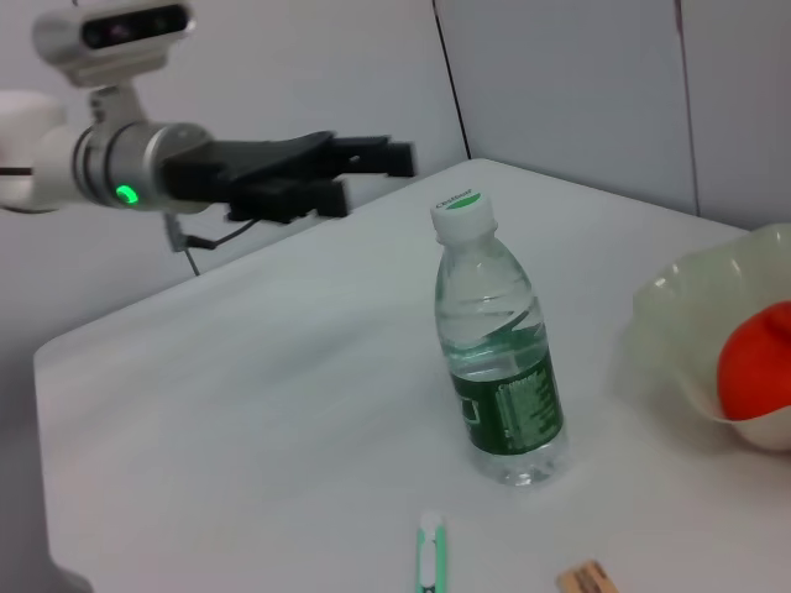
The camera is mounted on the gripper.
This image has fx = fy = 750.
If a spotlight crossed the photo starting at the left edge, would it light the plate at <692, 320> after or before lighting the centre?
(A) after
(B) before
A
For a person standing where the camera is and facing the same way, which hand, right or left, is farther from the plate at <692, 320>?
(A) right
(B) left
B
